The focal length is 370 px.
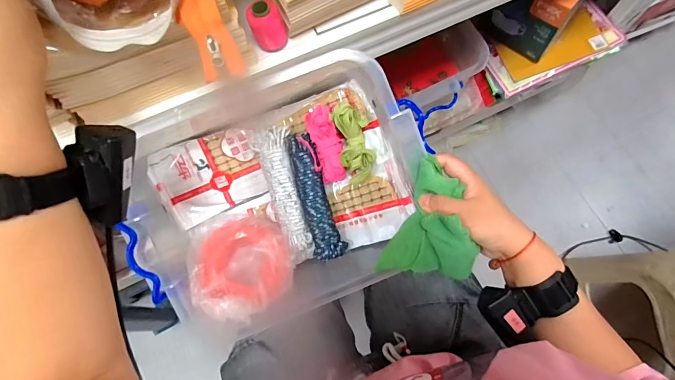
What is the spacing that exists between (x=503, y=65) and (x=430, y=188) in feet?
1.752

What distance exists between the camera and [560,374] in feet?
0.879

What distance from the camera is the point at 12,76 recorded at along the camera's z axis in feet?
0.721

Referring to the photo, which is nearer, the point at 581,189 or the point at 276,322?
the point at 276,322

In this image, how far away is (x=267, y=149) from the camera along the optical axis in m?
0.466

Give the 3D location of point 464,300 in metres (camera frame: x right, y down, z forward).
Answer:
(0.173, 0.150, 0.503)

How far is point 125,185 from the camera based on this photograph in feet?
0.937

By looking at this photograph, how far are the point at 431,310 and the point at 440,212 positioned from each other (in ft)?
0.584

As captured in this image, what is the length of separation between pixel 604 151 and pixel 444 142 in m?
0.473

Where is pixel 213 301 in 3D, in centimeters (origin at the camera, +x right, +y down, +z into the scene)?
(-13.4, 12.2, 41.7)

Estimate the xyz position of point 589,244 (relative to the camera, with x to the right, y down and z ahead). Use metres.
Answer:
(0.674, 0.144, 0.969)

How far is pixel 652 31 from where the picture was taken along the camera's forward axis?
1.090 meters

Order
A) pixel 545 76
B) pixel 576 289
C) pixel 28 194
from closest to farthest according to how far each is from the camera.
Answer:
pixel 28 194 → pixel 576 289 → pixel 545 76

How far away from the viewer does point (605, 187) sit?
0.994m

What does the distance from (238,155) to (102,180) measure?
226mm

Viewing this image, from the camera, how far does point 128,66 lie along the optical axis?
0.365 metres

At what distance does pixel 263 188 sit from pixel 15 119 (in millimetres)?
296

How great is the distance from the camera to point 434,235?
0.389 m

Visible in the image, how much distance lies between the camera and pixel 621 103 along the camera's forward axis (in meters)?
1.028

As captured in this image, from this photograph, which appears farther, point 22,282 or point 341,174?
point 341,174

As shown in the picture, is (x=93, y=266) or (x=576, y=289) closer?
(x=93, y=266)

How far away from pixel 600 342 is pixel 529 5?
582 millimetres

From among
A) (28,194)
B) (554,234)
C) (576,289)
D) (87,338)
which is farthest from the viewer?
(554,234)
